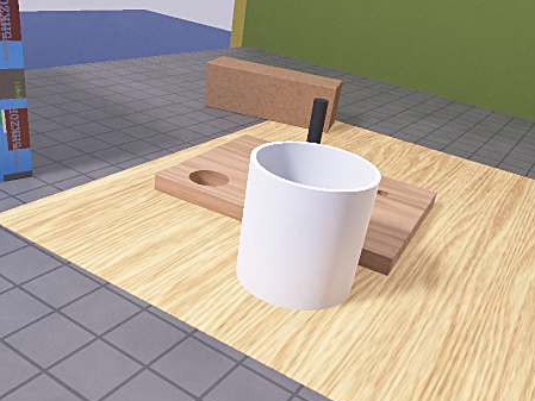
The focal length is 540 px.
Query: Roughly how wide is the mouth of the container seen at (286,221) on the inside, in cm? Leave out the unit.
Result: 6.6
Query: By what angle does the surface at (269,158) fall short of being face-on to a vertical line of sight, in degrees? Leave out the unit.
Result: 90
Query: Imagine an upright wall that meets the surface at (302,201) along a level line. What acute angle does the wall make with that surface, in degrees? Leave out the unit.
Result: 0
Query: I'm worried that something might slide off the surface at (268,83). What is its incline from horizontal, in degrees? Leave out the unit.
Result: 90
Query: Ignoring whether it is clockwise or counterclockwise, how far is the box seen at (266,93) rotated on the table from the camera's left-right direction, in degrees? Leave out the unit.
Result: 16
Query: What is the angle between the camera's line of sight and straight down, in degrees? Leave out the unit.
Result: 66
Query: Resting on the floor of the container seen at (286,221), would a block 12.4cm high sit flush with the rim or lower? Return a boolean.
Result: false
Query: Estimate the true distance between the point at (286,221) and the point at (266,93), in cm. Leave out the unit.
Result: 35.6
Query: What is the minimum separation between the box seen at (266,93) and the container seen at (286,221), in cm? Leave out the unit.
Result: 27.1
